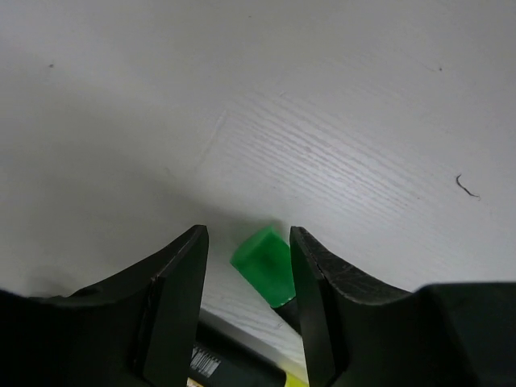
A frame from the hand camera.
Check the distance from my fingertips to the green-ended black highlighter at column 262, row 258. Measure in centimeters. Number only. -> 1.4
